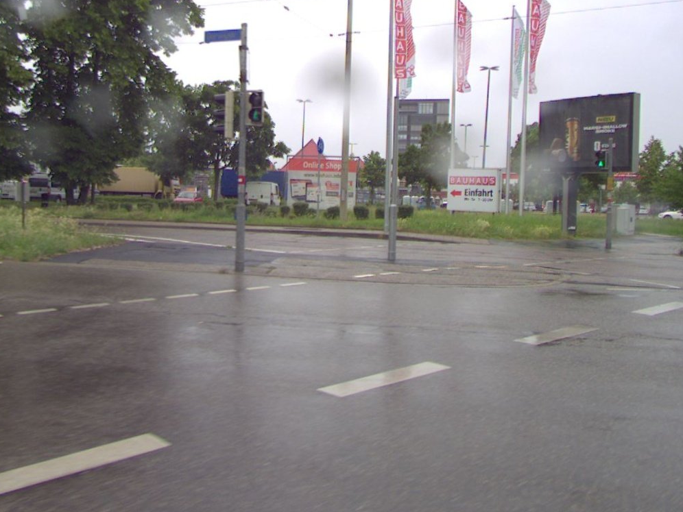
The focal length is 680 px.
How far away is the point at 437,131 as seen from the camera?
194 feet

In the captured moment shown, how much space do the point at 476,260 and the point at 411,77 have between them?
27.4m

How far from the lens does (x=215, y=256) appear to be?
13.9m

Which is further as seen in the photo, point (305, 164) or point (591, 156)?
point (305, 164)

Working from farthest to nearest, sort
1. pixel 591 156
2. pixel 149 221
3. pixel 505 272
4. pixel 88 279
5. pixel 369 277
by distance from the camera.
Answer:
pixel 591 156
pixel 149 221
pixel 505 272
pixel 369 277
pixel 88 279

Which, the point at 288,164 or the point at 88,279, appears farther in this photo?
the point at 288,164

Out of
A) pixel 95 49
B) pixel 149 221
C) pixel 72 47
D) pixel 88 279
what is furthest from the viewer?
pixel 95 49

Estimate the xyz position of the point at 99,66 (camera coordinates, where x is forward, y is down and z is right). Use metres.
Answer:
(39.40, -11.14, -14.78)

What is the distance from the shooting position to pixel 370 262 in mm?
13831

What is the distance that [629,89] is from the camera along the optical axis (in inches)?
1049

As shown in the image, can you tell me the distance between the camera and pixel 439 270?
13151 millimetres

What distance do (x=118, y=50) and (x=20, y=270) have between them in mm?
28802

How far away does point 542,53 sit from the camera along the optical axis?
34.6 metres

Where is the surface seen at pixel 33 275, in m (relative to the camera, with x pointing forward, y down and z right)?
(10.29, 0.33, -4.88)

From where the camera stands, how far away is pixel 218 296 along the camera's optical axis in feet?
30.4

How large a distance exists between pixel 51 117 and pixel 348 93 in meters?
20.6

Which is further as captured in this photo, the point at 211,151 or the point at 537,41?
the point at 211,151

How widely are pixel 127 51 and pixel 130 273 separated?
29.5 metres

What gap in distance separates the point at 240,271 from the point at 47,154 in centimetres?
2996

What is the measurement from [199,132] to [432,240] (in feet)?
81.1

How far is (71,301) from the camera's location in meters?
8.41

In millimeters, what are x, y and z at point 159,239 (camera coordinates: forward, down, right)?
(18644, -422, -5092)

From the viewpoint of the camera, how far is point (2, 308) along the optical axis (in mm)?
7717
